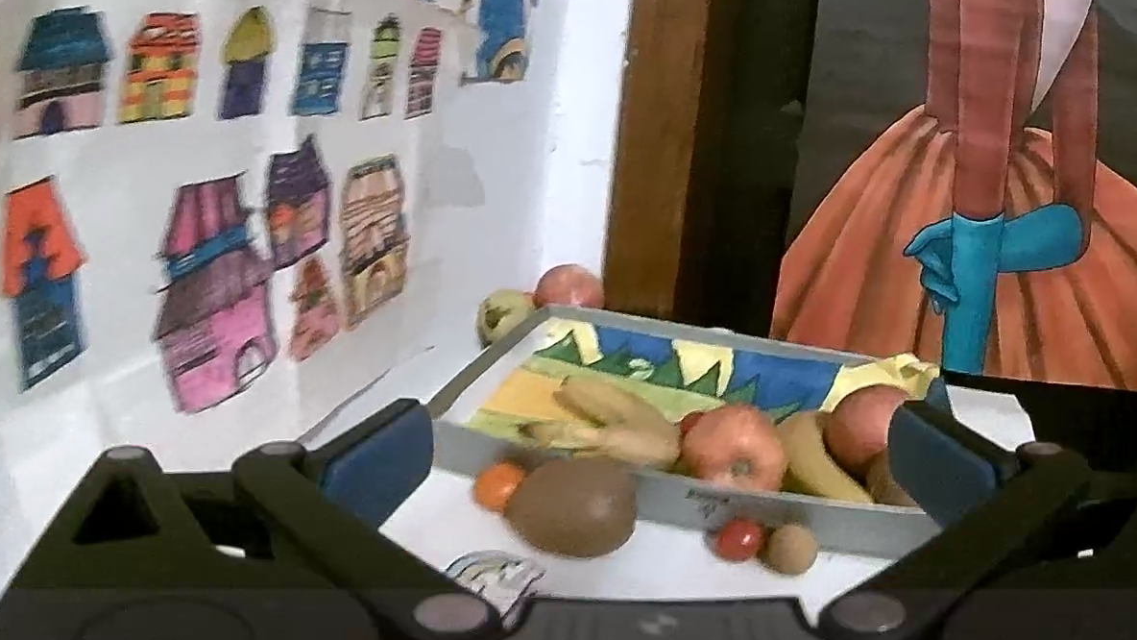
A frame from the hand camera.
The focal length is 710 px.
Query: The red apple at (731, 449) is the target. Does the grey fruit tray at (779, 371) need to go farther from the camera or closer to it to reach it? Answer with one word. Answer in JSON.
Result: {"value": "closer"}
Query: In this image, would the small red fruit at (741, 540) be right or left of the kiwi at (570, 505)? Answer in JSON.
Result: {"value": "right"}
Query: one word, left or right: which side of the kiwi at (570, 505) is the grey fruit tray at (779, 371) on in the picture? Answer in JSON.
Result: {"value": "right"}
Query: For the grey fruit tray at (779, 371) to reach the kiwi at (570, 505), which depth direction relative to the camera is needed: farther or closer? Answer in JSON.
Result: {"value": "closer"}
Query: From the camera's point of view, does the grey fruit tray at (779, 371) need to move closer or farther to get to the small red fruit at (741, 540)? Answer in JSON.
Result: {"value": "closer"}
